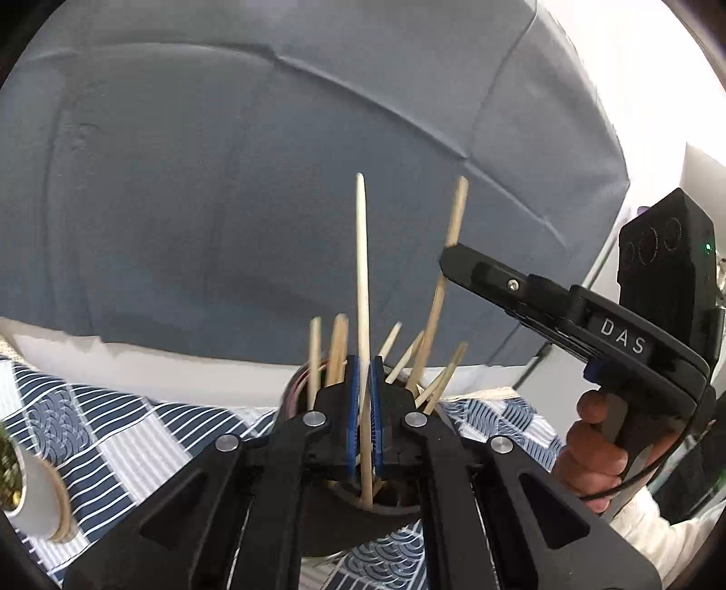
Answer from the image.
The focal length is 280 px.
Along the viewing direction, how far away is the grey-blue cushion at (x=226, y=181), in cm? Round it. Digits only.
19
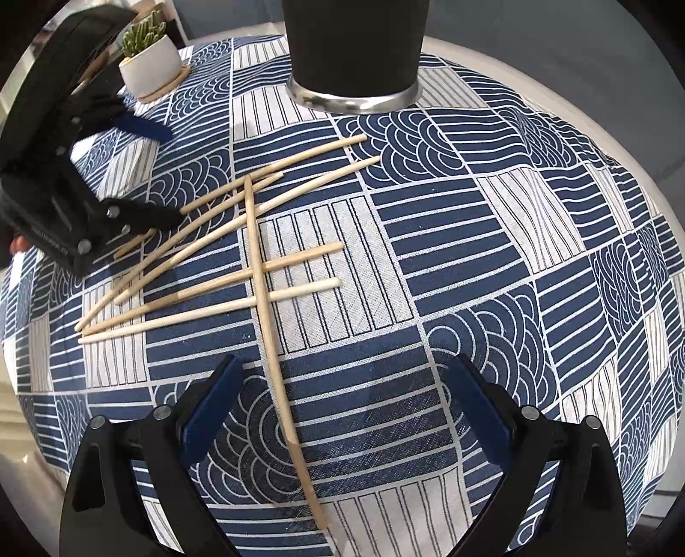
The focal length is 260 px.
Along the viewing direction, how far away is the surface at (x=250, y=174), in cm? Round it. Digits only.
14
